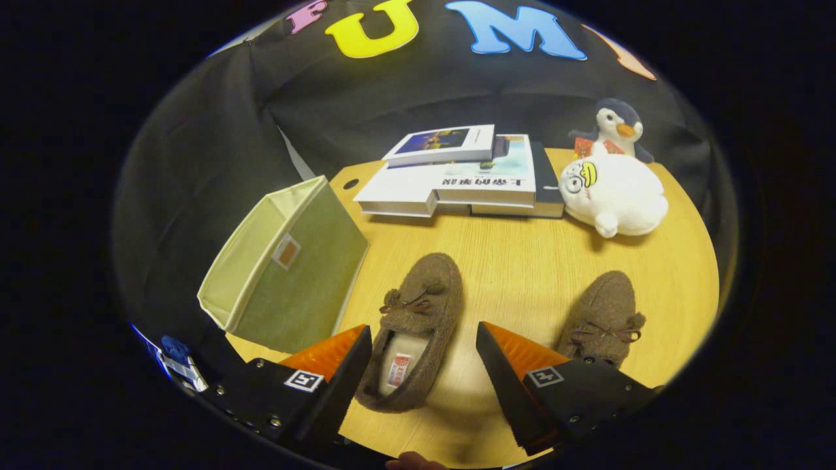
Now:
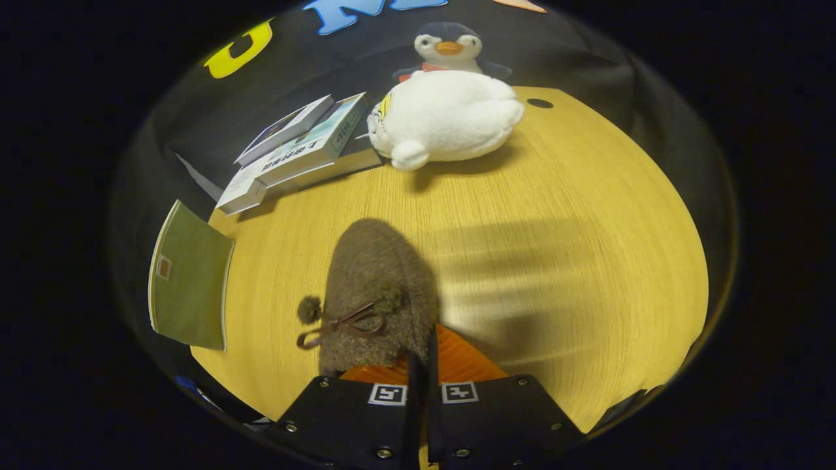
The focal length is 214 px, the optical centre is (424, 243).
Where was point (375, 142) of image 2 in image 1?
[571, 201]
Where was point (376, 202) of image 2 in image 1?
[564, 251]
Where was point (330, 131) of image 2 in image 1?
[528, 174]
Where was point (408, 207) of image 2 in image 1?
[590, 262]
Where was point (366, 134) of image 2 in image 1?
[556, 188]
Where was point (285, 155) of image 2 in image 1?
[476, 179]
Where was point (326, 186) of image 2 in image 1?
[507, 221]
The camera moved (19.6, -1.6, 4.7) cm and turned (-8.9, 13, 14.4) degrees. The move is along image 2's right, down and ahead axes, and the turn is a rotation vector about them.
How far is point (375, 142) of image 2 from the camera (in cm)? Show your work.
Match in image 1: (571, 201)
Lens distortion: too large to triangulate
Depth by eye: about 24.3 cm
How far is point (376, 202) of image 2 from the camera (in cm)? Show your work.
Match in image 1: (564, 251)
Lens distortion: too large to triangulate
Depth by eye: about 25.8 cm
